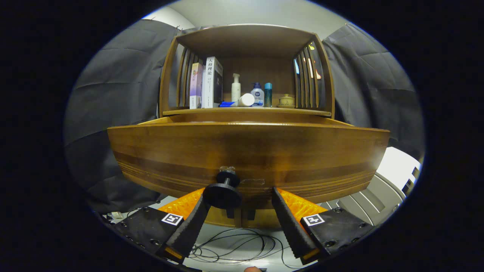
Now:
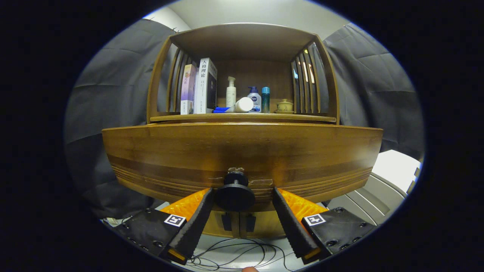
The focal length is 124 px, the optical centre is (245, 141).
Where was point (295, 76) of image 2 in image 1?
[297, 72]
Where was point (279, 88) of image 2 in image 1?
[282, 83]
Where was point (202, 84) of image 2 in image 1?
[209, 81]
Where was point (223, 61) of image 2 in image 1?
[228, 59]
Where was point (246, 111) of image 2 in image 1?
[249, 106]
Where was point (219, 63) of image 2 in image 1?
[225, 60]
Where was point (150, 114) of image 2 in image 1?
[162, 108]
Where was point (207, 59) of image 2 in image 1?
[213, 58]
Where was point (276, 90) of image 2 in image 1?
[279, 85]
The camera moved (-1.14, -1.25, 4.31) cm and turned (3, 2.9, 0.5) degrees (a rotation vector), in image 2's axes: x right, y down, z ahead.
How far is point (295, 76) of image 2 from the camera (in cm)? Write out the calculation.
Same point in image 1: (297, 72)
Lens distortion: too large to triangulate
Depth by eye ≈ 52.2 cm
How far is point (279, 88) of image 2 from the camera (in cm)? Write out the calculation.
Same point in image 1: (282, 83)
Lens distortion: too large to triangulate
Depth by eye ≈ 58.2 cm
